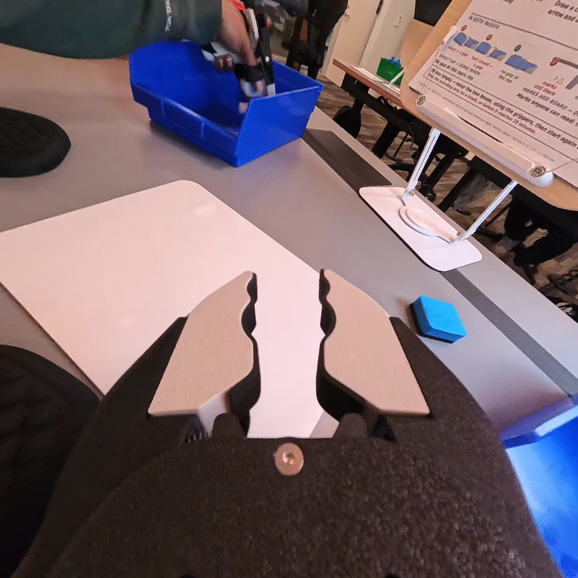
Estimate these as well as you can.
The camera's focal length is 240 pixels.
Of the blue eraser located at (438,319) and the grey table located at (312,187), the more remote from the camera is the grey table.
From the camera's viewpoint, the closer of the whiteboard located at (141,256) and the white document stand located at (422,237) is the whiteboard.
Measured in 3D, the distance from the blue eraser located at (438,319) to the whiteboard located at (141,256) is 33 cm.
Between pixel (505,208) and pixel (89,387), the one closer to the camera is pixel (89,387).
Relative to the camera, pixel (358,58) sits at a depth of 427 cm.
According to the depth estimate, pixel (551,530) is 20 cm from the camera.
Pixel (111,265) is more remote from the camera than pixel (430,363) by 16 cm.
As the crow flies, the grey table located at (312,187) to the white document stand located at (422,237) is 21 cm.
